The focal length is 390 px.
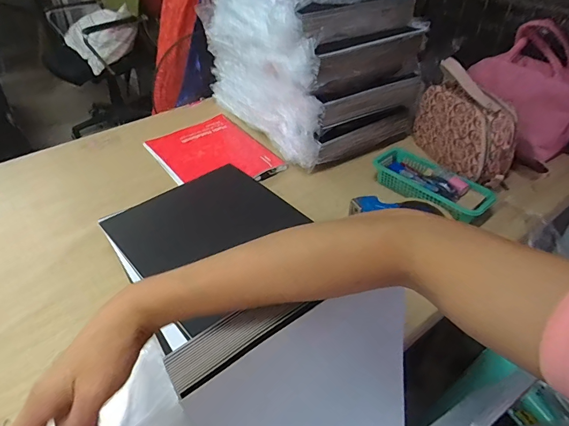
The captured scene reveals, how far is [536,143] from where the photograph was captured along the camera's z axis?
2.900 ft

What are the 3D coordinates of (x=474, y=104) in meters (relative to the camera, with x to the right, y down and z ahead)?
(0.384, -0.219, 0.793)

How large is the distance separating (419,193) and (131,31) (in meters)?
2.391

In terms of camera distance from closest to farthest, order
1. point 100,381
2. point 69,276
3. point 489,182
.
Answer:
point 100,381, point 69,276, point 489,182

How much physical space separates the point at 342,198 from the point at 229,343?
0.551 m

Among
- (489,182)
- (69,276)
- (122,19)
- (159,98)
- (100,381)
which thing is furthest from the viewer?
(122,19)

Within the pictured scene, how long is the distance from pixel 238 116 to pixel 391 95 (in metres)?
0.403

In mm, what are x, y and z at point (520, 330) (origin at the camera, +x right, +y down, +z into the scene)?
(145, 72, 241)

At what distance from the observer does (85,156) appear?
918 mm

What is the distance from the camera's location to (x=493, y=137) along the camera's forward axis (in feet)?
2.496

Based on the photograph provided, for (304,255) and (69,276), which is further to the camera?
(69,276)

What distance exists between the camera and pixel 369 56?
741 millimetres

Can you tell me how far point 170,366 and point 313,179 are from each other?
61.3 centimetres

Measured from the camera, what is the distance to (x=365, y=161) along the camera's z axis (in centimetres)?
91.4

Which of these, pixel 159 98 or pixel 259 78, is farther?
pixel 159 98

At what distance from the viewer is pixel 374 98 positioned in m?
0.847

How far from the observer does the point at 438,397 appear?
115.4 centimetres

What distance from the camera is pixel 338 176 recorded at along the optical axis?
88.1 cm

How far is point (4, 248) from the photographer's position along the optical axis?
68.6 centimetres

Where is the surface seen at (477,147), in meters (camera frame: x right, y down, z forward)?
(0.381, -0.129, 0.776)

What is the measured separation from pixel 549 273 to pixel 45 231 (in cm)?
76.7

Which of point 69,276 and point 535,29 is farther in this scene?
point 535,29

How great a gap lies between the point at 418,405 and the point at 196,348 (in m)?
1.105
